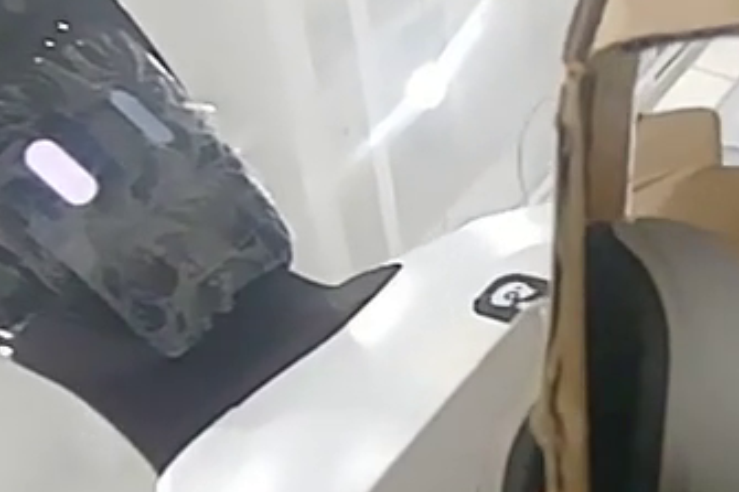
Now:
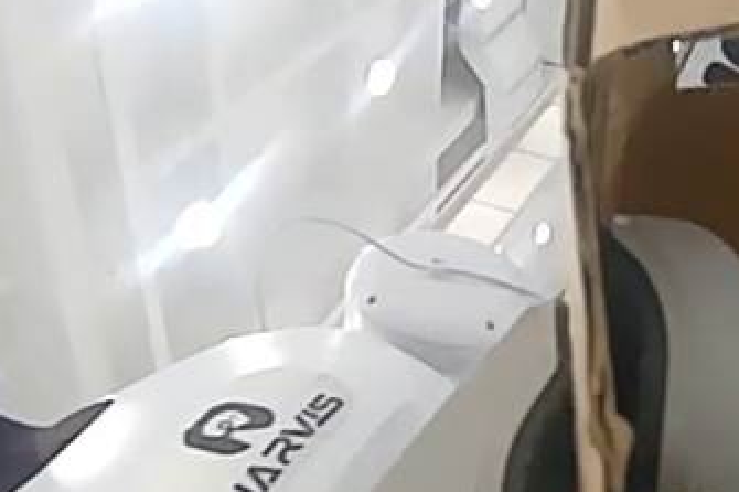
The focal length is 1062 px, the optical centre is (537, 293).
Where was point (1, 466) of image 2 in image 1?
[301, 321]
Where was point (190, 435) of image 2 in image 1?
[479, 303]
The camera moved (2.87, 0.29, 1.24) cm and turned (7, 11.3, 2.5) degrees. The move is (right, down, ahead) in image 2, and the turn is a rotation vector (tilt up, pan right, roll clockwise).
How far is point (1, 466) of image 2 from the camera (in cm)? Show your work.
Match in image 1: (301, 321)
Lens distortion: too large to triangulate
Estimated depth ≈ 46.9 cm
